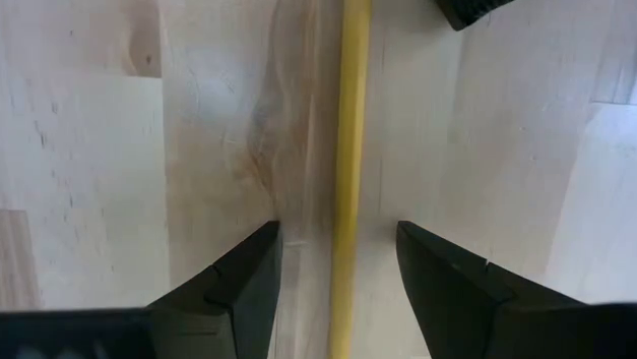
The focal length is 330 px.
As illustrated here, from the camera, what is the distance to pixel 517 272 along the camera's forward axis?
118 millimetres

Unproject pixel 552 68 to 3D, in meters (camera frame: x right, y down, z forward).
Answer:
(0.072, -0.034, 0.102)

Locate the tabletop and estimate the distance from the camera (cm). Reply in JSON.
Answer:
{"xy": [83, 150], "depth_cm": 10.0}

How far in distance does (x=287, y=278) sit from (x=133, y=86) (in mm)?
78

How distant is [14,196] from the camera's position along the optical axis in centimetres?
10.2

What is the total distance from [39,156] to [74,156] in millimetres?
11

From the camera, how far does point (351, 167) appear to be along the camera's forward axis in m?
0.102

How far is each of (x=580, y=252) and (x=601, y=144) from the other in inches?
1.52

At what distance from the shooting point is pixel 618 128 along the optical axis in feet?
0.353

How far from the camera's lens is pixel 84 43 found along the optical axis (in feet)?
0.305

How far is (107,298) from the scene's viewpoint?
113 mm

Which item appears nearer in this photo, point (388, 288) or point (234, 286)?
point (234, 286)

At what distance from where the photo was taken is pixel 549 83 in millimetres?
103

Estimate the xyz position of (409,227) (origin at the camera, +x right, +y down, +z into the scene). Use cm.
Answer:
(2.8, 1.5, 10.1)

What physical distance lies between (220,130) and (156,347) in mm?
75

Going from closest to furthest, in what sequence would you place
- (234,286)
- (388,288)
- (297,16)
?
(234,286) < (297,16) < (388,288)

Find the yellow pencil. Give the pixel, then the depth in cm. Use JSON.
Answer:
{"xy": [349, 118], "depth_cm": 9.9}

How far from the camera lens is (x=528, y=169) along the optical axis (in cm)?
10.9

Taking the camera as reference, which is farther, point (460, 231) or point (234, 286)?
point (460, 231)
